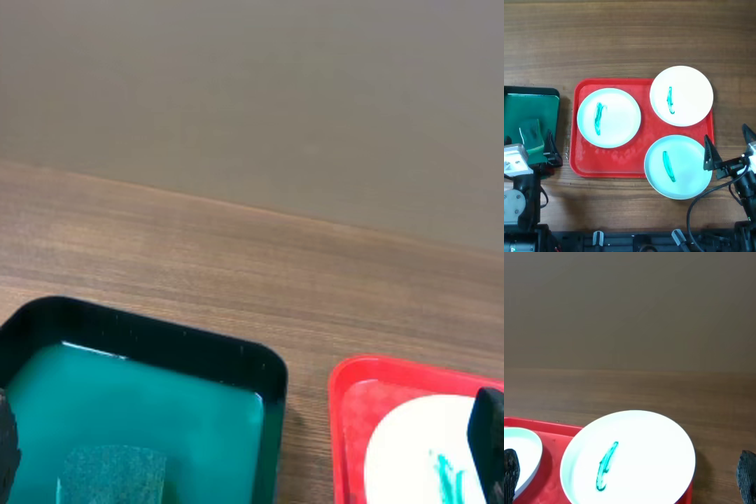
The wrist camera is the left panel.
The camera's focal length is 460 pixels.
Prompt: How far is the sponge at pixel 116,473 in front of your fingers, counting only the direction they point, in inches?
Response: About 3.3 in, forward only.

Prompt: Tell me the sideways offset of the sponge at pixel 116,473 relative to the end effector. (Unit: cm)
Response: Roughly 6.4 cm left.

